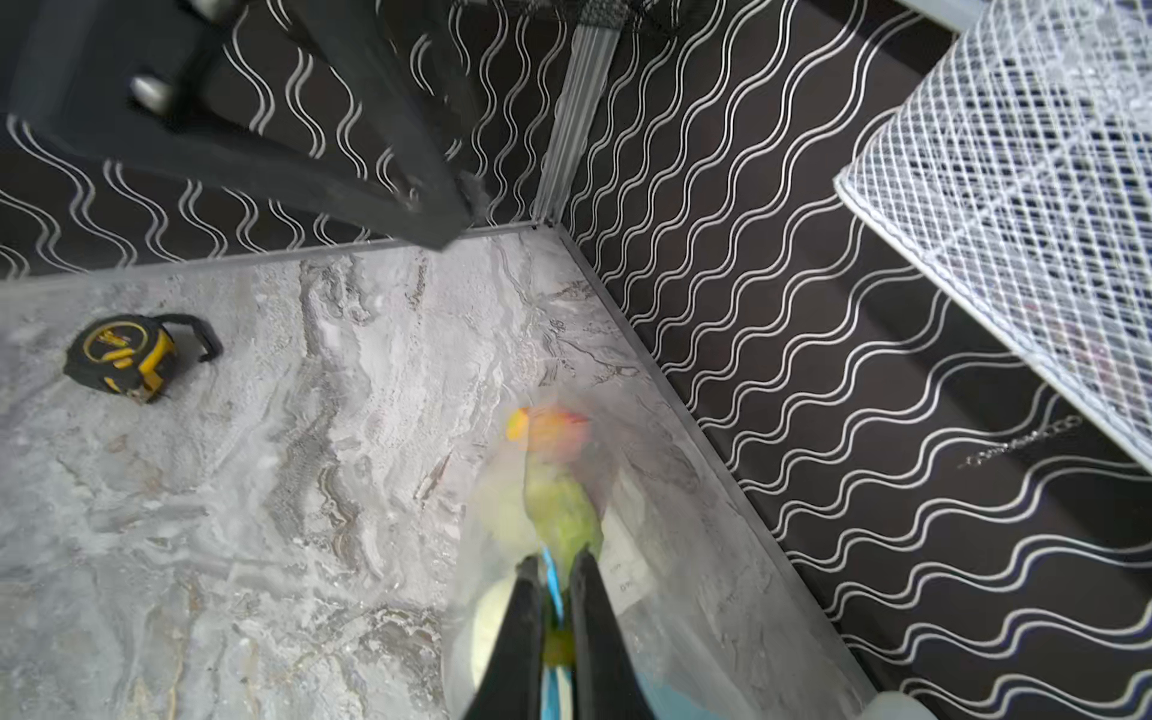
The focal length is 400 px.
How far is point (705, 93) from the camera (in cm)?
43.3
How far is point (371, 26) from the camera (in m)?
0.079
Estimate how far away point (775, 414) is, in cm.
44.1
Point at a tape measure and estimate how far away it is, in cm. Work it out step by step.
Pixel: (122, 353)
Endpoints: (141, 315), (142, 402)
Size in pixels = √((142 − 141)² + (402 − 315)²) = 87 px
Real size ≈ 7.2 cm
Depth = focal length × real size / size in pixels = 400 × 7.2 / 87 = 33.1 cm
